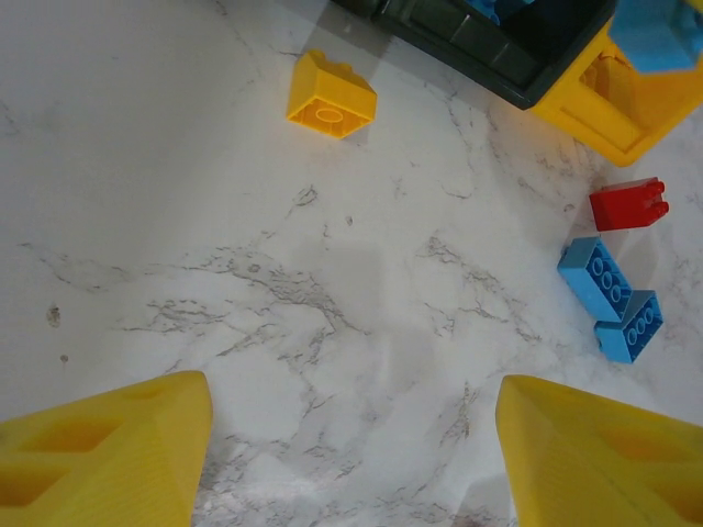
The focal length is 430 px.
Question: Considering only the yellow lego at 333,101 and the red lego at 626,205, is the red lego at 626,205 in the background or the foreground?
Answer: the background

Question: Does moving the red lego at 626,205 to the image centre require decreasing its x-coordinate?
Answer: yes

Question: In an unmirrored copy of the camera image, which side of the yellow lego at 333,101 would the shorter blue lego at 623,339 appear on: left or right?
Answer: right

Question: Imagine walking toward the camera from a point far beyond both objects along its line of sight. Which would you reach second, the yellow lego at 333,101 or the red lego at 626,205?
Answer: the yellow lego

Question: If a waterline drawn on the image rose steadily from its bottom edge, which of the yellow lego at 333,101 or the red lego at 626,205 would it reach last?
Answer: the yellow lego

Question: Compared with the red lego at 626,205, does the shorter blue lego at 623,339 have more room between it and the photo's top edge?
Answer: yes

